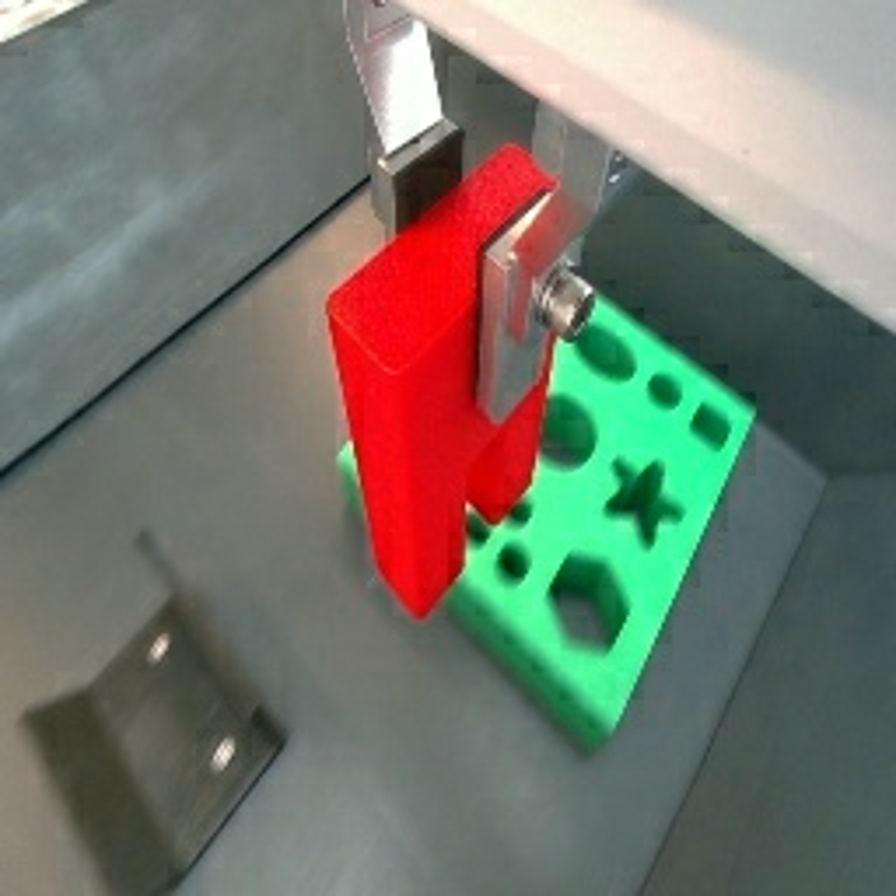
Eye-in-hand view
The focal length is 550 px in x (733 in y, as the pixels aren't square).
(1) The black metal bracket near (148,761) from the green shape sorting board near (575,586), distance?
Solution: 30.2 cm
